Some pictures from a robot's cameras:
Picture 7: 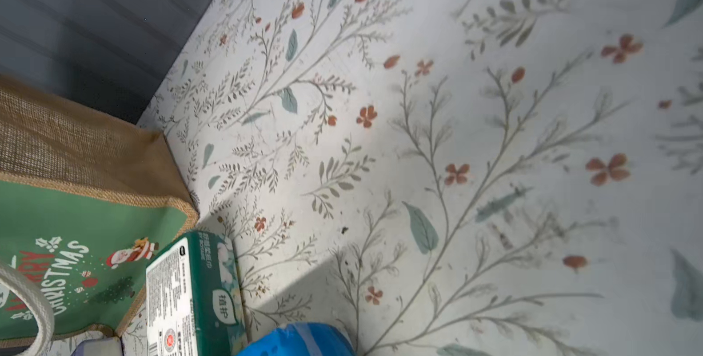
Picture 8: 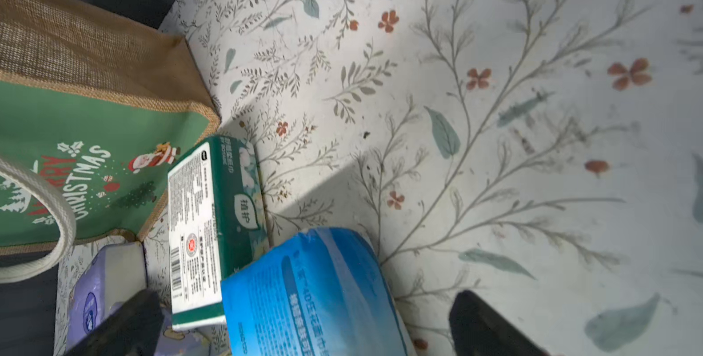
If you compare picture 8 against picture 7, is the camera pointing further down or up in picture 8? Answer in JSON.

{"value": "down"}

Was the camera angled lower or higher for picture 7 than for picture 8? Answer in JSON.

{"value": "higher"}

